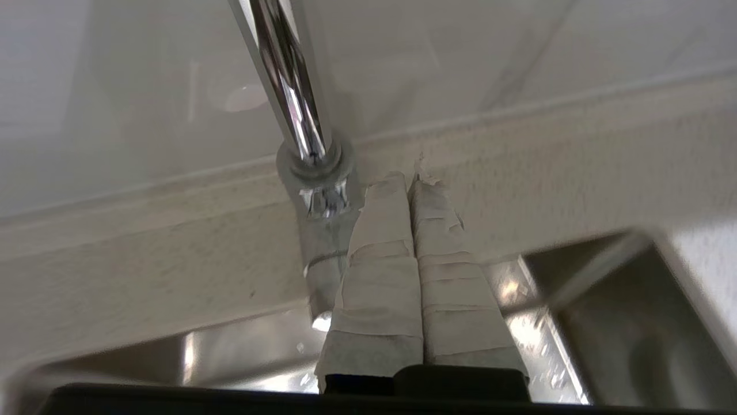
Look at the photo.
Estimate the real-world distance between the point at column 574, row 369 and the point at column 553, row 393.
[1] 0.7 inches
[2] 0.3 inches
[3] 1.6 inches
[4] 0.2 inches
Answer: [3] 1.6 inches
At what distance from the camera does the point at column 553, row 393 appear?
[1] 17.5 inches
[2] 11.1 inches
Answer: [1] 17.5 inches
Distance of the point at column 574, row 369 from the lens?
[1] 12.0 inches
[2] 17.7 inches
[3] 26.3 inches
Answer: [2] 17.7 inches
